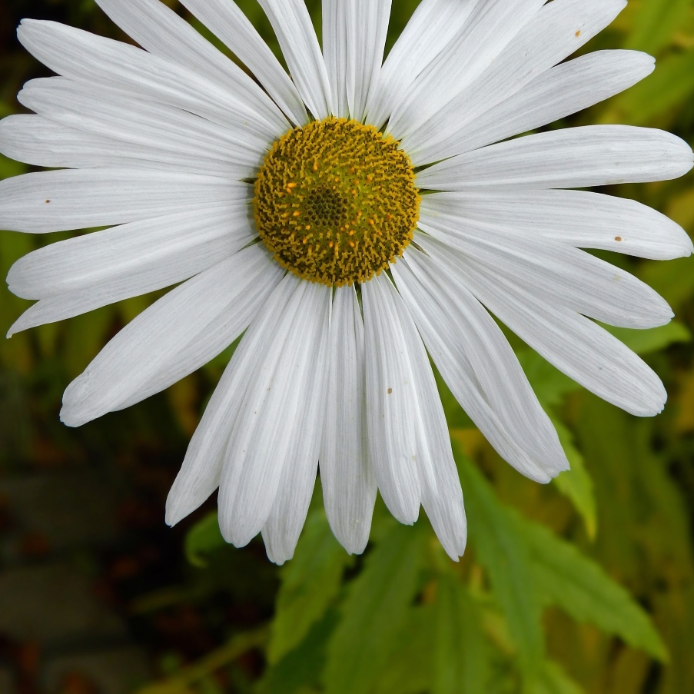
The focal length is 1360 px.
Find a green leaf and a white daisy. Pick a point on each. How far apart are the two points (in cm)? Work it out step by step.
Green leaf: pixel (505, 564), depth ≈ 19.5 cm
White daisy: pixel (337, 211), depth ≈ 16.8 cm
Gap in the image plane ≈ 5.6 cm
Depth gap = 19.5 − 16.8 = 2.7 cm
Total distance = √(gap in the image plane² + depth gap²) = √(5.6² + 2.7²) = 6.2 cm
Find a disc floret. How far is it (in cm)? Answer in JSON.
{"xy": [337, 200], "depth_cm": 16.7}
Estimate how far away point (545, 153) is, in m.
0.161
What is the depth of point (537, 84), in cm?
15.9
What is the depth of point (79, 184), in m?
0.156
